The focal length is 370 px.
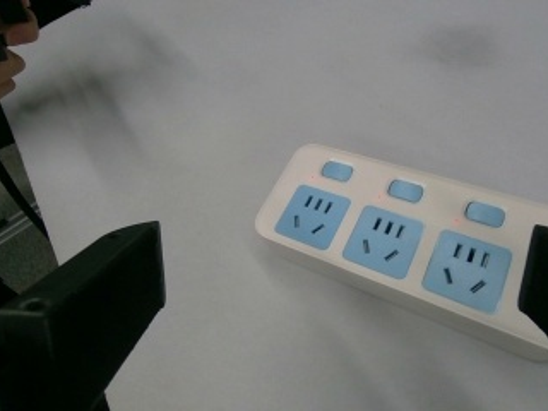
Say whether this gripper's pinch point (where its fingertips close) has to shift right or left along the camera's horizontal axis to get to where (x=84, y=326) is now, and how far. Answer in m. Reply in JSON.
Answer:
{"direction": "left", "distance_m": 0.048}

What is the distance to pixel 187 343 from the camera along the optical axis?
225 mm

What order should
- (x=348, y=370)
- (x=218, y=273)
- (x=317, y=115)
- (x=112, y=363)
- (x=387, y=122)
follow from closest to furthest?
(x=112, y=363), (x=348, y=370), (x=218, y=273), (x=387, y=122), (x=317, y=115)

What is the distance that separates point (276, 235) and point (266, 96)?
0.153 m

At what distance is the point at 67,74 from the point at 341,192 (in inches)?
14.72

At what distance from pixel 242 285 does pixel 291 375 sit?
0.062 m

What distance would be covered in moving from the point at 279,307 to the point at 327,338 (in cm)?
3.4

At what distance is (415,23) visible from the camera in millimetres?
312

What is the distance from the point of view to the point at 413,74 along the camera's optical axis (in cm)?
28.2

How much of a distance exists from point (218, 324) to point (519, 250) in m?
0.168

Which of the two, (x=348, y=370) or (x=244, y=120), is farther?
(x=244, y=120)

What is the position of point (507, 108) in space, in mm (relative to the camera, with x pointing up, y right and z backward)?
(66, 160, -241)

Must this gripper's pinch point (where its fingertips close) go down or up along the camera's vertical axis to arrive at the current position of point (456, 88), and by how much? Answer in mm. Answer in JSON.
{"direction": "up", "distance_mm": 93}

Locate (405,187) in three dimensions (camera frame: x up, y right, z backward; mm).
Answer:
(10, 73, -202)

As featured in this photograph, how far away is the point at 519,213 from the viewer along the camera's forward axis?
0.177 m

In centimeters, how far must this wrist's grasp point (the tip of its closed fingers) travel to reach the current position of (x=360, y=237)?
8.8

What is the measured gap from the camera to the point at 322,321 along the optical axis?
20.7 centimetres

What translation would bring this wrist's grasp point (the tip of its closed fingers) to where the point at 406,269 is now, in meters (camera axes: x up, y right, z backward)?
(-0.025, 0.048, -0.067)

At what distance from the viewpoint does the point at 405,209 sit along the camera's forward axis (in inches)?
7.69

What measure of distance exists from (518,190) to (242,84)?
0.234 meters

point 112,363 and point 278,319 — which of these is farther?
point 278,319

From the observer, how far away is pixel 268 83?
1.066 ft

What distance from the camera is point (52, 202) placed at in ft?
1.061

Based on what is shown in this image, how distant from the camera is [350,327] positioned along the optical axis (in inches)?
7.92

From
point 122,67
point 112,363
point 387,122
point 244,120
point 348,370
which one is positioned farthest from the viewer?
point 122,67

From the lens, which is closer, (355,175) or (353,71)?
(355,175)

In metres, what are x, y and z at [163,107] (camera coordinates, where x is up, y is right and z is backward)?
(0.090, -0.100, -0.349)
